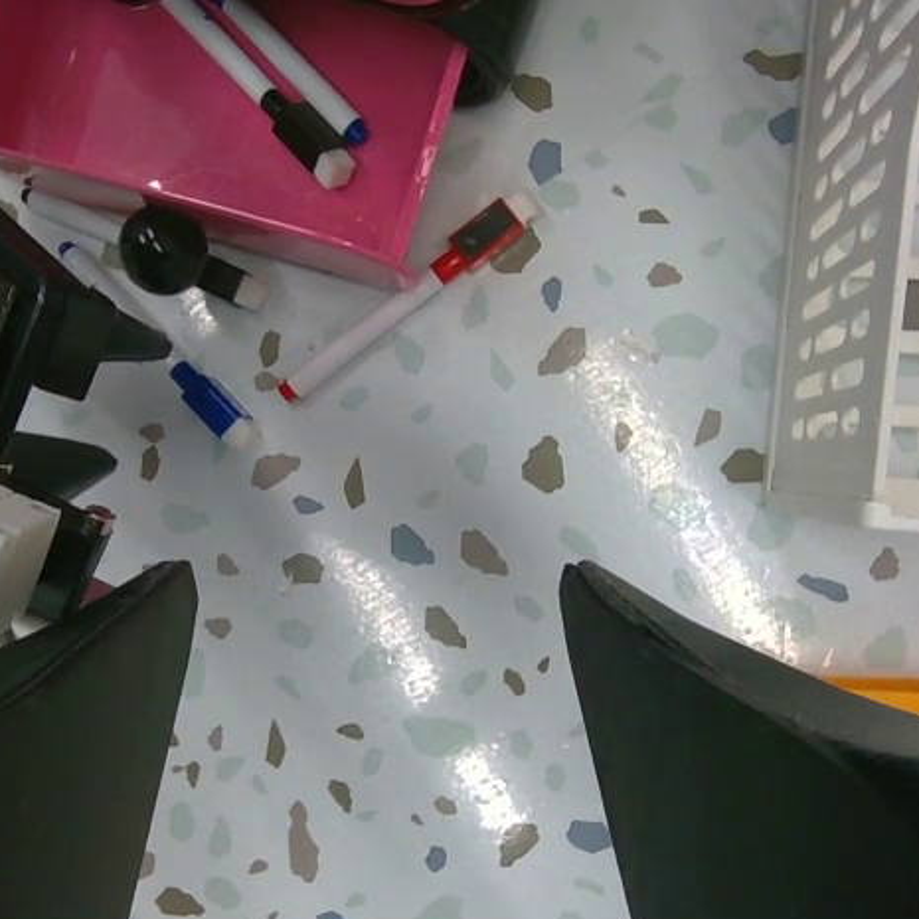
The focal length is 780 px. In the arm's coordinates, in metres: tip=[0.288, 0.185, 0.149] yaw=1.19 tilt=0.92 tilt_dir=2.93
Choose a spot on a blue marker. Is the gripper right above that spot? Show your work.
Blue marker: at (202, 394)
Spot straight below the gripper: (457, 543)
Gap right in the picture ≈ -0.093 m
Gap up in the picture ≈ 0.054 m
Picture right, in the arm's axes = (cos(yaw), sin(yaw)) = (cos(1.19), sin(1.19)) = (0.372, 0.928)
Picture up, in the arm's axes = (-sin(yaw), cos(yaw)) = (-0.928, 0.372)
Move = gap right · picture right + gap up · picture up = -0.093 · (0.372, 0.928) + 0.054 · (-0.928, 0.372) = (-0.085, -0.066) m
Target = tip + move = (0.288, 0.185) + (-0.085, -0.066) = (0.203, 0.119) m
Distance to move = √((-0.085)² + (-0.066)²) = 0.108 m
Lined up (within 0.02 m)? 0.108 ≥ 0.02, so no
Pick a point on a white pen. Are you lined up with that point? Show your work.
White pen: at (305, 78)
Spot straight below the gripper: (457, 543)
Gap right in the picture ≈ -0.048 m
Gap up in the picture ≈ 0.161 m
Picture right, in the arm's axes = (cos(yaw), sin(yaw)) = (cos(1.19), sin(1.19)) = (0.372, 0.928)
Picture up, in the arm's axes = (-sin(yaw), cos(yaw)) = (-0.928, 0.372)
Move = gap right · picture right + gap up · picture up = -0.048 · (0.372, 0.928) + 0.161 · (-0.928, 0.372) = (-0.167, 0.015) m
Target = tip + move = (0.288, 0.185) + (-0.167, 0.015) = (0.121, 0.200) m
Distance to move = √((-0.167)² + 0.015²) = 0.168 m
Lined up (within 0.02 m)? 0.168 ≥ 0.02, so no
